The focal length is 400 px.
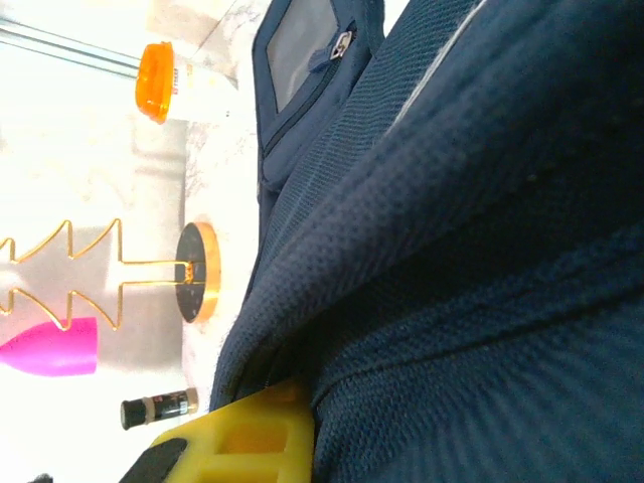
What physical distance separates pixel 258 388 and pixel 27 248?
71.3cm

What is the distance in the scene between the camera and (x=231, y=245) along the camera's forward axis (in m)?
0.531

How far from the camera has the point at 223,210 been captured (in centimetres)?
55.8

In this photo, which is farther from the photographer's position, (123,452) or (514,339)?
(123,452)

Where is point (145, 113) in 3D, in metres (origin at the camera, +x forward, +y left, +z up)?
(0.500, 0.224, 0.167)

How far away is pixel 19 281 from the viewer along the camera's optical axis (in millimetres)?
617

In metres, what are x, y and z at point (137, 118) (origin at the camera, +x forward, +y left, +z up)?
(0.739, 0.346, 0.238)

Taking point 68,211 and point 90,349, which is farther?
point 68,211

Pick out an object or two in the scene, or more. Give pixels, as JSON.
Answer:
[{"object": "navy mesh fabric", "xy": [453, 303]}]

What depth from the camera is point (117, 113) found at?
718mm

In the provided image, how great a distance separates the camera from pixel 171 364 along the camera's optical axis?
0.753 m

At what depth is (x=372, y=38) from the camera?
20.7cm

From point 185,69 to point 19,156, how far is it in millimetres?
356

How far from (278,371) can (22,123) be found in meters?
0.759

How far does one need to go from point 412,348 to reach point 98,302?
29.31 inches

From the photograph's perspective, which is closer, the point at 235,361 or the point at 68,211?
the point at 235,361

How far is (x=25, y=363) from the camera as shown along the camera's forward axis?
51.9 cm

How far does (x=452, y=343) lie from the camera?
60 millimetres
